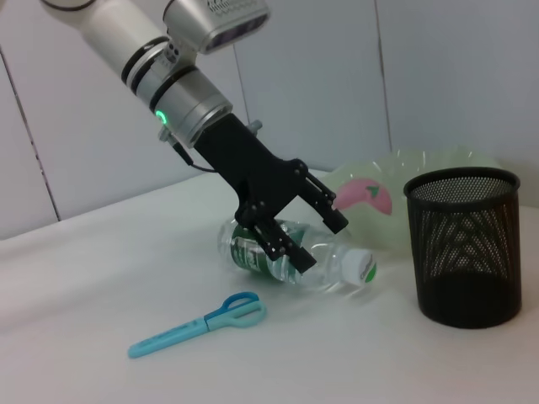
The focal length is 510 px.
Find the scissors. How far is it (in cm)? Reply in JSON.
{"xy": [229, 315], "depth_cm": 46.0}
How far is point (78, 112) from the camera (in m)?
0.870
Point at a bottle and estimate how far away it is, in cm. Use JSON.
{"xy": [341, 263], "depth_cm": 45.2}
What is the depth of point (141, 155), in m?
0.943
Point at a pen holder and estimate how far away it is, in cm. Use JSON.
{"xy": [463, 209], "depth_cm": 35.8}
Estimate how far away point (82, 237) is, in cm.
77.5
